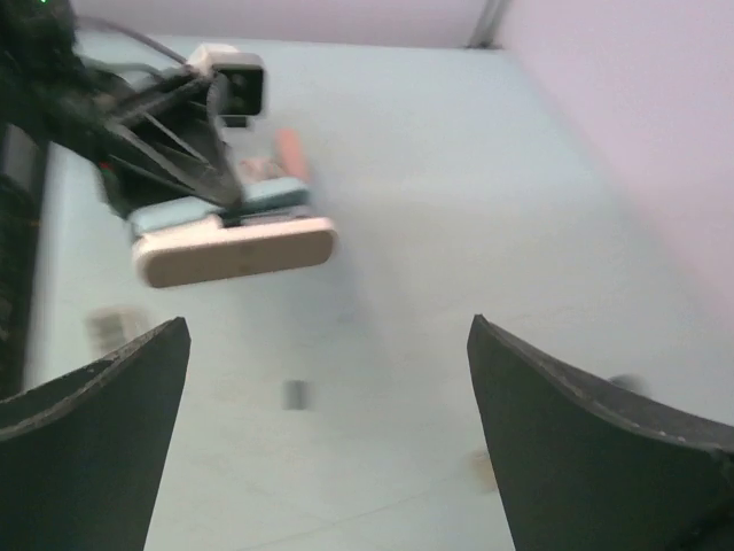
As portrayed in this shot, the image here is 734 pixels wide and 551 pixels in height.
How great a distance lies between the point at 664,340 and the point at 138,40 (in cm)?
73.9

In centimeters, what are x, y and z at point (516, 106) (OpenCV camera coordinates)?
(23.2, -26.4, 78.8)

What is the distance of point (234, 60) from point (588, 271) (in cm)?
46.5

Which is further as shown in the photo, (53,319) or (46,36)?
(53,319)

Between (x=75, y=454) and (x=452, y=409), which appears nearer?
(x=75, y=454)

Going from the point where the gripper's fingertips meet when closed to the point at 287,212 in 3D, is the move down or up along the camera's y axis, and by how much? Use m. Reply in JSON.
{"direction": "up", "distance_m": 0.051}

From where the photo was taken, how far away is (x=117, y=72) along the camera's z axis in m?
0.285

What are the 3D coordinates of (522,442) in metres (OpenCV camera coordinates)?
(0.034, 0.036, 0.110)

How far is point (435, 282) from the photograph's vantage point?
0.524 meters

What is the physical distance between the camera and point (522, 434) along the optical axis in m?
0.110

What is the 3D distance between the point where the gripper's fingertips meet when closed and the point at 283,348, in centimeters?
29.2

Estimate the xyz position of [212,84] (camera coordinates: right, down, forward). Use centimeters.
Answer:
(-9.6, -11.8, 30.0)

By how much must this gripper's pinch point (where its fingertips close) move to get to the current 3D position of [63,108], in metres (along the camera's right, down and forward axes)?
(-0.154, -0.109, 0.110)

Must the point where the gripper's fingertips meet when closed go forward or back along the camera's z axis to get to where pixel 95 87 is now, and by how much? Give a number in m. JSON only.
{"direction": "forward", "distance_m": 0.114}

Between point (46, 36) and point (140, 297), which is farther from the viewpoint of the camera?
point (140, 297)

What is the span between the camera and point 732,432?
0.248 ft

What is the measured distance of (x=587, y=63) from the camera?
728 millimetres

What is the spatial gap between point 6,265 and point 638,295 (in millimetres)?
661

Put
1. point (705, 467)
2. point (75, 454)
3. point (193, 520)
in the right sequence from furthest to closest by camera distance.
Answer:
point (193, 520)
point (75, 454)
point (705, 467)

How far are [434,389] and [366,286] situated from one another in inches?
4.71

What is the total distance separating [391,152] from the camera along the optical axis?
24.87 inches

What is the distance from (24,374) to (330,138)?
41.7 centimetres

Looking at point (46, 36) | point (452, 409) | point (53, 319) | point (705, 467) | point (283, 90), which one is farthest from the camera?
point (283, 90)

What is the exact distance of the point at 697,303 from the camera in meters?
0.604

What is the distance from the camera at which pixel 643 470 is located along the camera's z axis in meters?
0.069

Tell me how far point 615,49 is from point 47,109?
0.694 meters

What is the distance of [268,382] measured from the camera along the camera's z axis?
0.408m
